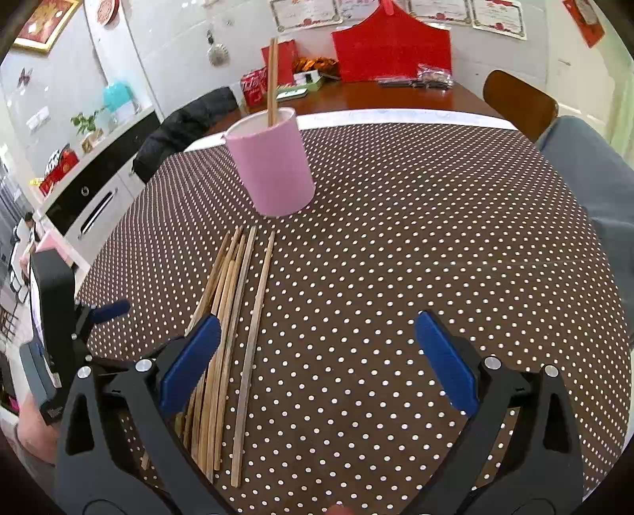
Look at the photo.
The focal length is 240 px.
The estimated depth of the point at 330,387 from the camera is 15.4 centimetres.
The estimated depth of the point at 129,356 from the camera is 19.3 centimetres.
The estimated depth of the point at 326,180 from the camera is 31.8 centimetres.
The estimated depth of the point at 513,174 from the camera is 25.7 centimetres.
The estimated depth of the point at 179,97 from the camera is 100.1 centimetres.
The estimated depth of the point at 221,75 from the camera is 91.0 centimetres.
